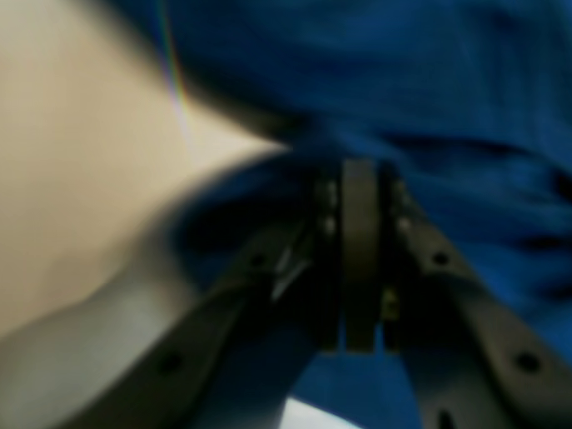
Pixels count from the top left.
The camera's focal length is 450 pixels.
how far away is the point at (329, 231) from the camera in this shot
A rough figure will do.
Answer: 4 in
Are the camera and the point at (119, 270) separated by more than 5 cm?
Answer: yes
